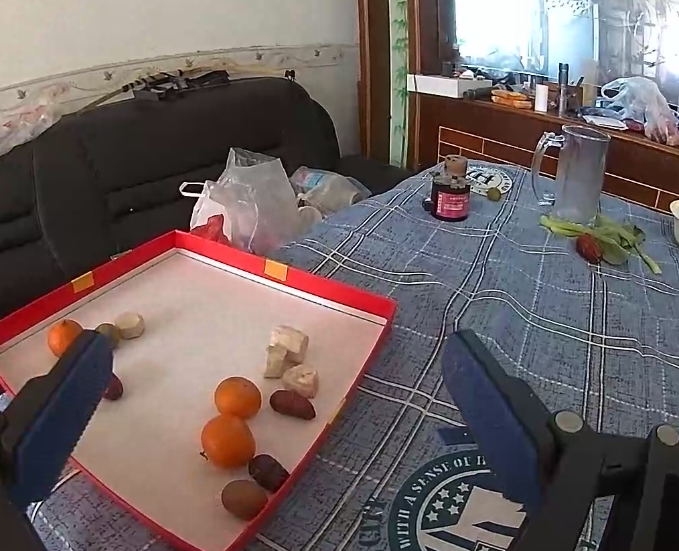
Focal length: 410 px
The distance between the lens and the dark jar seen at (449, 197) is 57cm.
Looking through the camera, the blue checked tablecloth seen at (582, 334) is about 36cm away.
Measured from the camera, the brownish kiwi-like fruit seen at (244, 499) is 20cm away.
